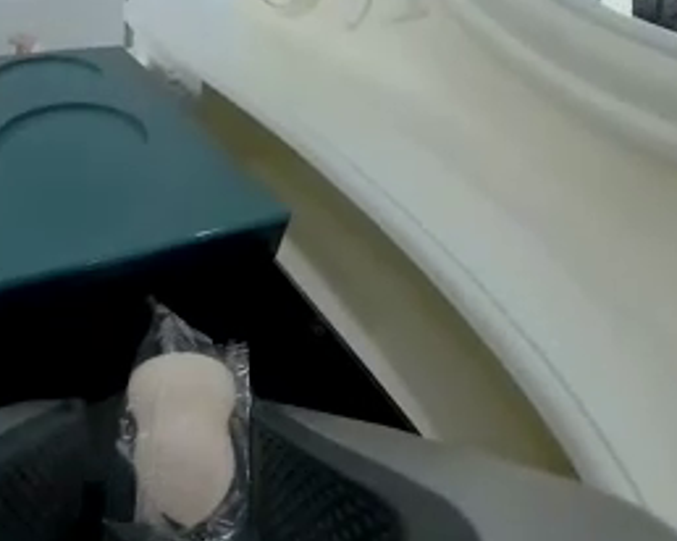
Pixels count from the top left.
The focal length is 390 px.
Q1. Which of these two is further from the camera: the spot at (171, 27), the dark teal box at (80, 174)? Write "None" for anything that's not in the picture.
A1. The spot at (171, 27).

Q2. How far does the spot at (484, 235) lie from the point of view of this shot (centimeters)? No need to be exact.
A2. Approx. 18 cm.

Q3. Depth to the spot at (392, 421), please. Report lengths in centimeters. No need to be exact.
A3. Approx. 16 cm.

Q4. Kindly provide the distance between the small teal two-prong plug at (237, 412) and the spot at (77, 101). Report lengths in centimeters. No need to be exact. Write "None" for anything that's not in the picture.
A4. None

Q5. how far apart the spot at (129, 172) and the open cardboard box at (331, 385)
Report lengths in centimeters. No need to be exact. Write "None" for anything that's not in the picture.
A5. None

